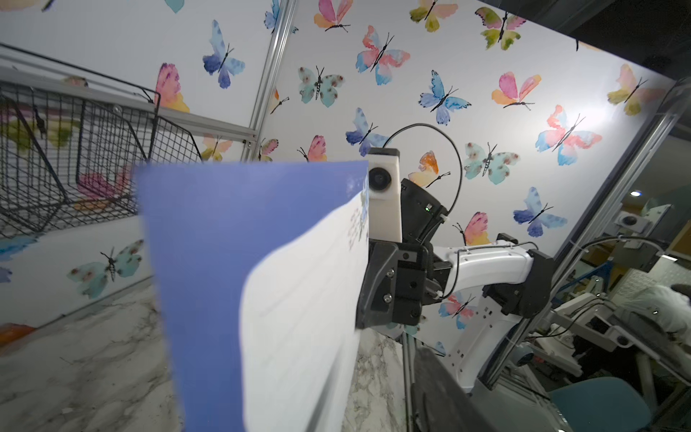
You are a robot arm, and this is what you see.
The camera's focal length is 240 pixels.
Query: Which object, the spot at pixel (411, 241) or the spot at pixel (148, 413), has more distance to the camera?
Result: The spot at pixel (148, 413).
Query: From this vantage point, how far off is the spot at pixel (374, 311)?
Result: Around 6.6 in.
Query: Work out how far the spot at pixel (374, 311) is from the spot at pixel (485, 108).
Result: Around 28.9 in.
Query: Compare the depth of the spot at pixel (194, 100) and the spot at pixel (485, 108). Which is farther?
Result: The spot at pixel (485, 108).
Query: At what distance from the camera does the spot at pixel (125, 76) appear?
Result: Around 16.1 in.
Query: the depth at the spot at pixel (92, 229)?
Result: Around 18.5 in.
